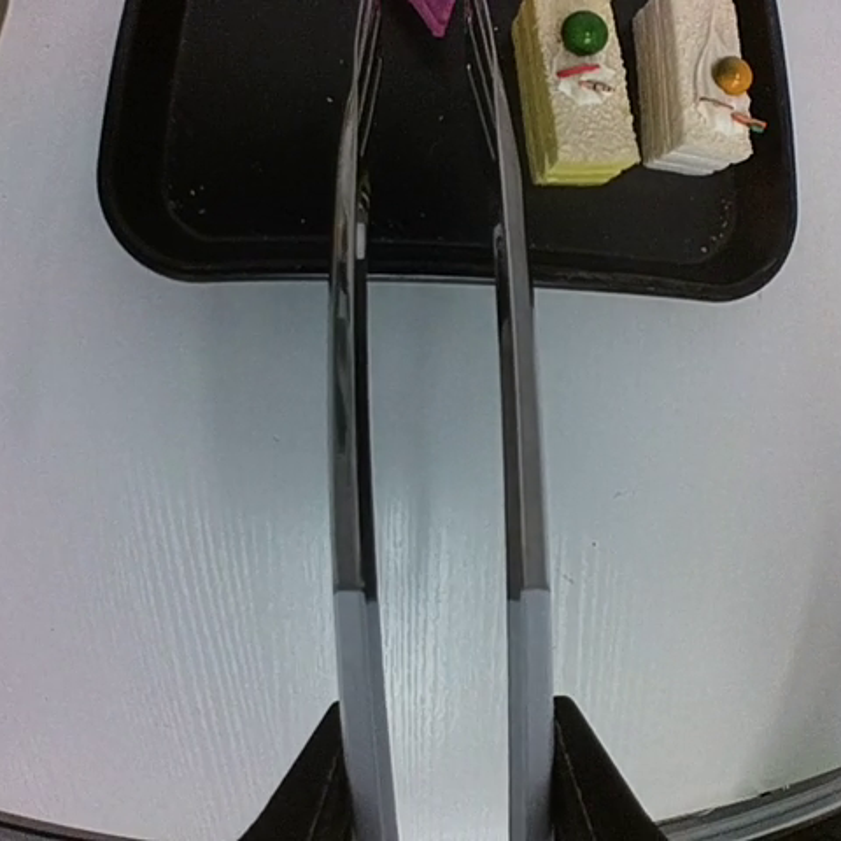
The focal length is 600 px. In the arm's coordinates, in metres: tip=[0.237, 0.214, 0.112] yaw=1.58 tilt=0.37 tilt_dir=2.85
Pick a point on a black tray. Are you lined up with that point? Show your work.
Black tray: pixel (226, 97)
Spot straight below the gripper: (415, 535)
Error right in the image ≈ -0.065 m
Error up in the image ≈ 0.157 m
Image right, in the arm's axes = (cos(yaw), sin(yaw)) = (cos(1.58), sin(1.58)) = (-0.009, 1.000)
Image up, in the arm's axes = (-sin(yaw), cos(yaw)) = (-1.000, -0.009)
Move = error right * image right + error up * image up = -0.065 * (-0.009, 1.000) + 0.157 * (-1.000, -0.009) = (-0.156, -0.066) m
Target = tip + move = (0.237, 0.214) + (-0.156, -0.066) = (0.081, 0.148) m
Distance to move = sqrt((-0.156)^2 + (-0.066)^2) = 0.169 m
Lined up (within 0.02 m)? 0.169 >= 0.02, so no
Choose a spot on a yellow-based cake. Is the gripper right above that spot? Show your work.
Yellow-based cake: pixel (580, 135)
Spot straight below the gripper: (415, 535)
Error right in the image ≈ 0.050 m
Error up in the image ≈ 0.130 m
Image right, in the arm's axes = (cos(yaw), sin(yaw)) = (cos(1.58), sin(1.58)) = (-0.009, 1.000)
Image up, in the arm's axes = (-sin(yaw), cos(yaw)) = (-1.000, -0.009)
Move = error right * image right + error up * image up = 0.050 * (-0.009, 1.000) + 0.130 * (-1.000, -0.009) = (-0.130, 0.049) m
Target = tip + move = (0.237, 0.214) + (-0.130, 0.049) = (0.107, 0.263) m
Distance to move = sqrt((-0.130)^2 + 0.049^2) = 0.139 m
Lined up (within 0.02 m)? 0.139 >= 0.02, so no
